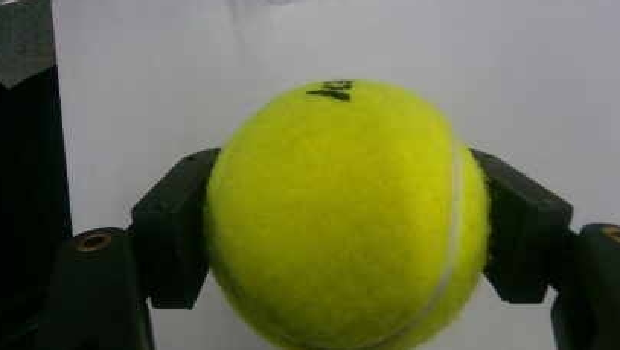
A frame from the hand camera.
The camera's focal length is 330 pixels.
What's the distance to the spot at x=66, y=145 from the camera position? No need to be exact. -> Judging by eye, the spot at x=66, y=145 is 20cm from the camera.
Which of these two is further from the camera: the spot at x=288, y=52, the spot at x=442, y=273? -> Comparing the spot at x=288, y=52 with the spot at x=442, y=273, the object at greater depth is the spot at x=288, y=52.
Seen from the camera, which is farther off, the spot at x=119, y=174 or the spot at x=239, y=247? -> Comparing how far the spot at x=119, y=174 and the spot at x=239, y=247 are from the camera, the farther is the spot at x=119, y=174.
Estimate how far from the lens the spot at x=271, y=216 is. No need to be exact. -> From the viewpoint of this photo, the spot at x=271, y=216 is 7cm away.
Looking at this photo, what's the depth of the spot at x=600, y=259? No need to be exact. -> The distance from the camera to the spot at x=600, y=259 is 6cm.
